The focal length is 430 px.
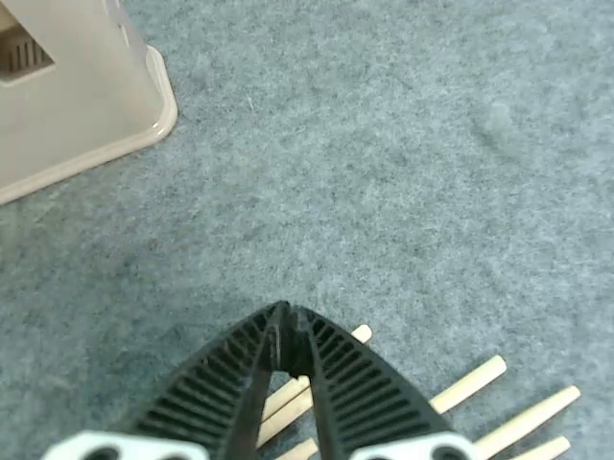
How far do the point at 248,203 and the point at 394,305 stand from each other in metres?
0.08

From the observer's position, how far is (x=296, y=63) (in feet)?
0.75

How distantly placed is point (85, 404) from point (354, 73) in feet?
0.62

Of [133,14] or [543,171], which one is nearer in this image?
[543,171]

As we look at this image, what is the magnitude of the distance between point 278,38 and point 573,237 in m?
0.18

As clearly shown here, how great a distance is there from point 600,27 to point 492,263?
14.2 centimetres

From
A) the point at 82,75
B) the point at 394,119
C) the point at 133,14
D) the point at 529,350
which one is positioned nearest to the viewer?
the point at 529,350

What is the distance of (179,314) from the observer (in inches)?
6.94

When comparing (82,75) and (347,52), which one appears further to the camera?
(347,52)

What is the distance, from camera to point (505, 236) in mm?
174

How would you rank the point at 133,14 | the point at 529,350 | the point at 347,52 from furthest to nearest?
the point at 133,14 > the point at 347,52 > the point at 529,350

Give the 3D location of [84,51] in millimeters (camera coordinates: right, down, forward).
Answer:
(-91, -70, 169)

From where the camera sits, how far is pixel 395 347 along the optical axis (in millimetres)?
161

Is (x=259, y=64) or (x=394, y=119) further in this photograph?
(x=259, y=64)

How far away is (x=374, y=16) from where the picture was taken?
0.775 ft

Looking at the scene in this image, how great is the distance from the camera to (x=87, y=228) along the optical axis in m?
0.20

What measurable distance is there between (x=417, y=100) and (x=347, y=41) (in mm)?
54

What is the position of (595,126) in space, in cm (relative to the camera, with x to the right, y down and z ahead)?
(12.2, -4.6, 19.1)

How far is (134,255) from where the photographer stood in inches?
7.50

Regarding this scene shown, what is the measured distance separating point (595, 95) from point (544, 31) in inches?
1.78

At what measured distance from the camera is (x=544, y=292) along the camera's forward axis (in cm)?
16.3

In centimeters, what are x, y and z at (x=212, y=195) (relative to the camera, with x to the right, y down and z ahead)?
(-4.9, -1.6, 19.9)

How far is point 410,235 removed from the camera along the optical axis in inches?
7.04
